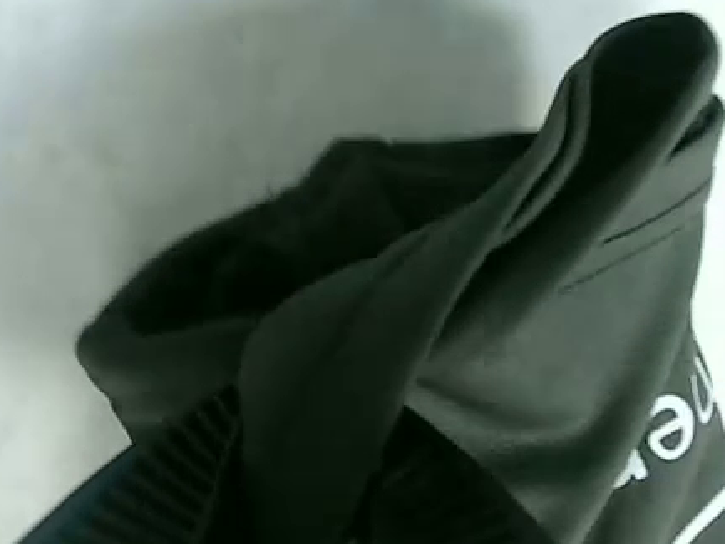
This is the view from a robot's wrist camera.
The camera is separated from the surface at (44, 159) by 15.8cm.
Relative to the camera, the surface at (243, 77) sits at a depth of 16.7cm.
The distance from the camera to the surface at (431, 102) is 17.9cm.
